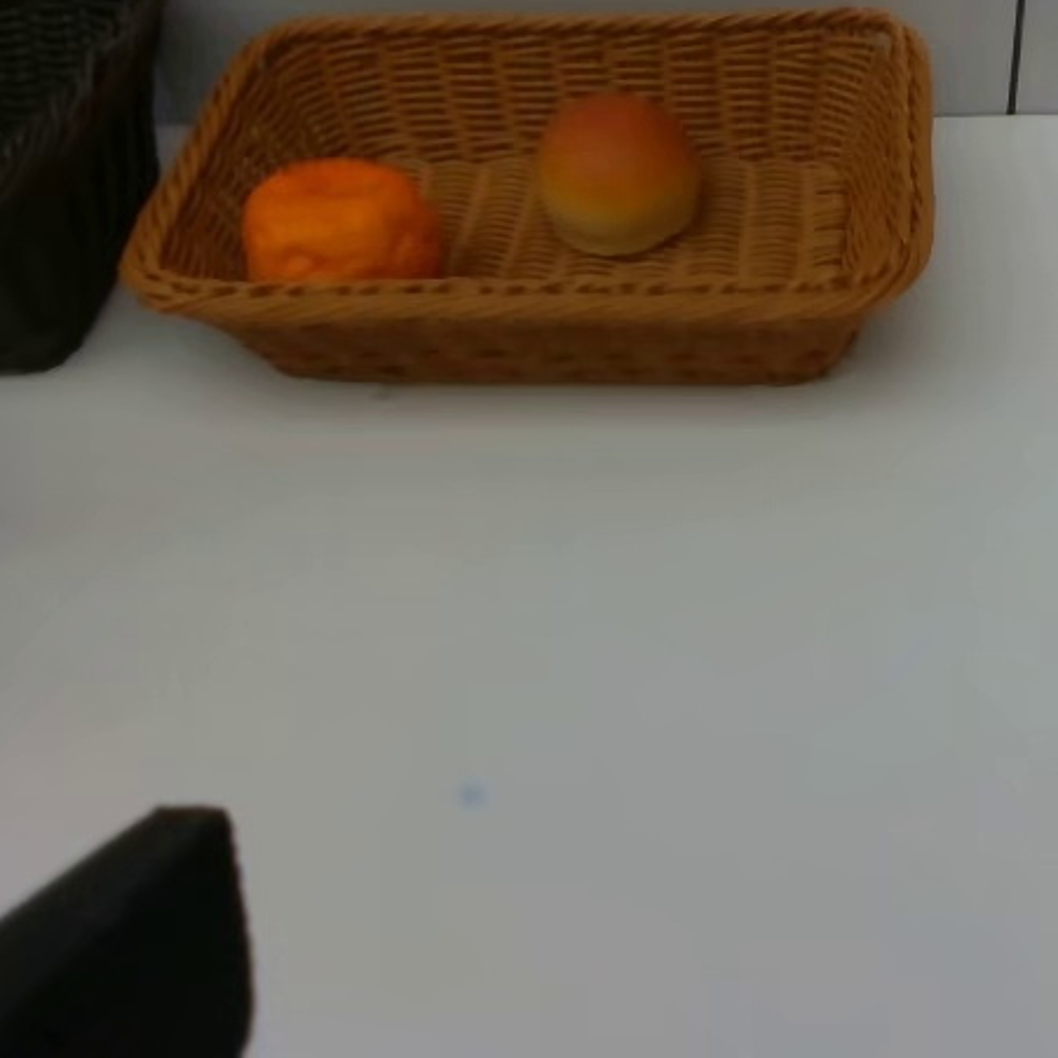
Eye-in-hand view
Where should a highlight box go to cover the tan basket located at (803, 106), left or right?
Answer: Right.
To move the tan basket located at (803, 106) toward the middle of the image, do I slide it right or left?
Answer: Left.
